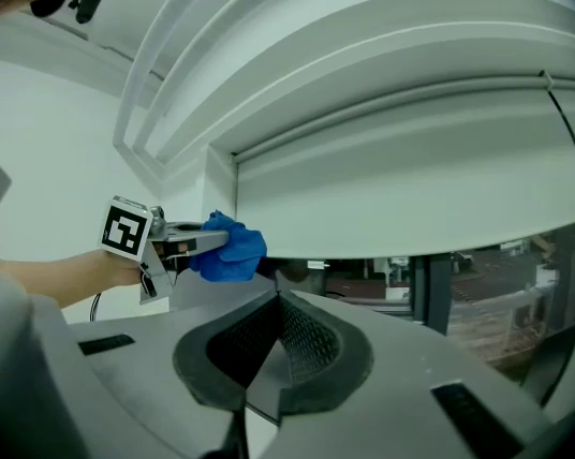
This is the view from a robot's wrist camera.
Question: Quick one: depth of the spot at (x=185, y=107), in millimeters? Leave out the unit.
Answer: 843

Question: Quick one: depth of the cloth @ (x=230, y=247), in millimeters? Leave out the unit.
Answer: 274

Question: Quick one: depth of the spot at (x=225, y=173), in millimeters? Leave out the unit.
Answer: 905

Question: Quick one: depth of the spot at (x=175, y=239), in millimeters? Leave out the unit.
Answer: 202

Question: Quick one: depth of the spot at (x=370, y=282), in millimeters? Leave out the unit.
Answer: 650

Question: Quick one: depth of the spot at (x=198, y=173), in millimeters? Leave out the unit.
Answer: 817

